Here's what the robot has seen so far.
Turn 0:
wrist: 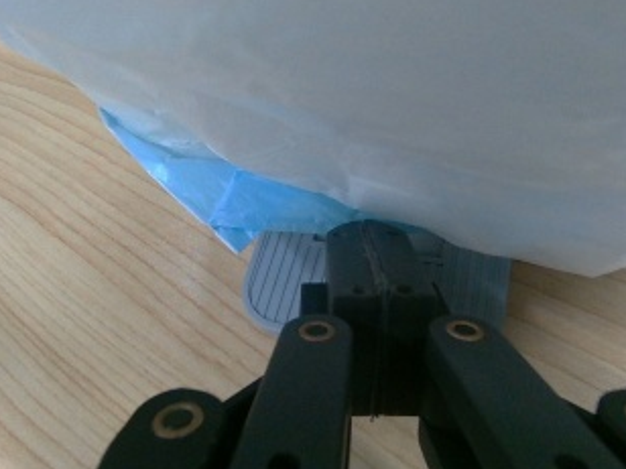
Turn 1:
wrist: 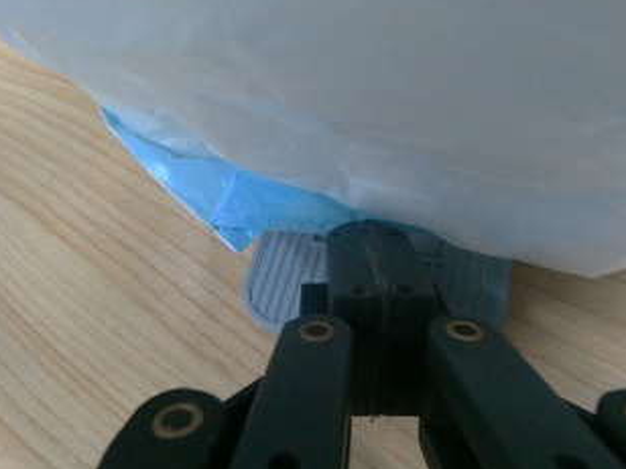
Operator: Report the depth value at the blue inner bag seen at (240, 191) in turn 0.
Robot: 4.0 inches
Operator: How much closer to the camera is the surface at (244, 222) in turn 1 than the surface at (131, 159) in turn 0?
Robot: 3.6 inches
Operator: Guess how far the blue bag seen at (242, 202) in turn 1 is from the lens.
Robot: 3.7 inches
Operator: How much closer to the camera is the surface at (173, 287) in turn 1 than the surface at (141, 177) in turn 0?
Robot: 1.4 inches
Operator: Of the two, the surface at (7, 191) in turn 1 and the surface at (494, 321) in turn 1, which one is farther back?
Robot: the surface at (7, 191) in turn 1
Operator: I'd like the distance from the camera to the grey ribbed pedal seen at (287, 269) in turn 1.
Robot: 4.3 inches
